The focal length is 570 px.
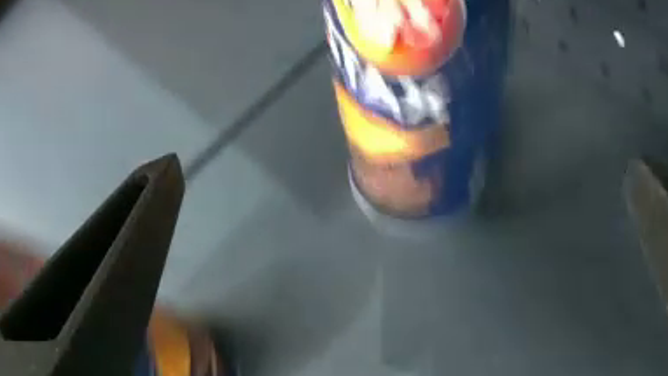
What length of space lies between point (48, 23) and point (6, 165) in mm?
103

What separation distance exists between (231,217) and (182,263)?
3.4cm

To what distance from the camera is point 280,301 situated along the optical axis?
0.28 meters

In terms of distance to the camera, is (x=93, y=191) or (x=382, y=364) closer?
(x=382, y=364)

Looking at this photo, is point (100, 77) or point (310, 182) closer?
point (310, 182)

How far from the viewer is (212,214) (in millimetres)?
308

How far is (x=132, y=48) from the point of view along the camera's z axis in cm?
36.4

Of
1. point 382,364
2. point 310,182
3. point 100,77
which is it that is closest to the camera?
point 382,364

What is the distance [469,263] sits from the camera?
270 mm

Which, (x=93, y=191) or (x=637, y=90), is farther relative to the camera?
(x=93, y=191)

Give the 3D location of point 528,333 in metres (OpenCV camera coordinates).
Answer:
(0.087, 0.065, 0.253)

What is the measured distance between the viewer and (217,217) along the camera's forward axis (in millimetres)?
306

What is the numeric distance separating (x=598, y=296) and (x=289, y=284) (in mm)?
144

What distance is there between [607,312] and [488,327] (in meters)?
0.05

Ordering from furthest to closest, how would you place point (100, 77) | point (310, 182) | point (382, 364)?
point (100, 77) > point (310, 182) > point (382, 364)

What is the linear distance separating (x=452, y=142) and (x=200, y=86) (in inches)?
7.51

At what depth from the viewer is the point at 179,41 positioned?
361 mm

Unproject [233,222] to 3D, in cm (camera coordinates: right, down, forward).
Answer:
(-5.2, 1.9, 30.3)

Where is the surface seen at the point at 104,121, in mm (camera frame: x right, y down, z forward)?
(-134, -38, 343)

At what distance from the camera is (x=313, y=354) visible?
10.35 inches

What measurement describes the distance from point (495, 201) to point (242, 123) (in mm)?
147

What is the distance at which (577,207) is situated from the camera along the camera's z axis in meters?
0.27

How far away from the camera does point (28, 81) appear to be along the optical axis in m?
0.36
